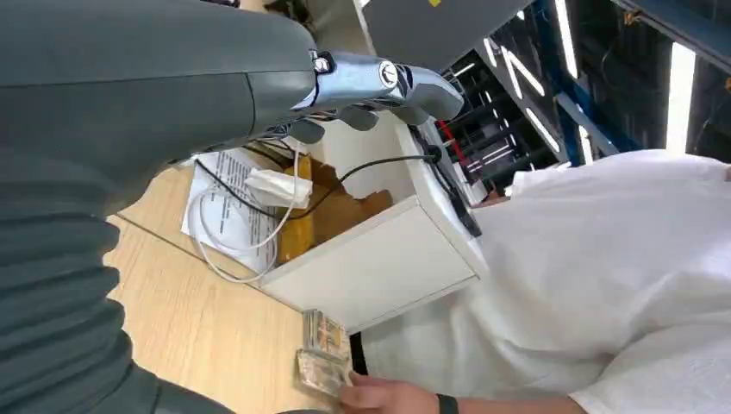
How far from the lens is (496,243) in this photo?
2.045ft

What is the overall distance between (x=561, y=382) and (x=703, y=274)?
0.221 meters

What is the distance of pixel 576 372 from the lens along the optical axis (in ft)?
1.664

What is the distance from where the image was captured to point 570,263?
0.544m

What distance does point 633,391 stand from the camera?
0.413 meters

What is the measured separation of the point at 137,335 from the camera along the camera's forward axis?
1.041 feet

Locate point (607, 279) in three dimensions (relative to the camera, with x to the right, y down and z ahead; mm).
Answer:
(333, 96, 509)

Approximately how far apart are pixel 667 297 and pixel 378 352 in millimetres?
433

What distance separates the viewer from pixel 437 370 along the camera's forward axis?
60.5 centimetres

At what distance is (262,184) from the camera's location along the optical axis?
56.0 centimetres

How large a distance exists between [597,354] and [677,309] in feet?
0.357

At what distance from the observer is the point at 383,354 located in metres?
0.660

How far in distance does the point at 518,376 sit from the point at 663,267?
0.241 metres

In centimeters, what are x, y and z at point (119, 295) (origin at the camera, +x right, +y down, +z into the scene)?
(-21.0, 7.4, 31.8)

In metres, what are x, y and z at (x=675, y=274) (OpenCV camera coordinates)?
(0.392, 0.082, 0.468)

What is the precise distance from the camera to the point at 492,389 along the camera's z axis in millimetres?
554
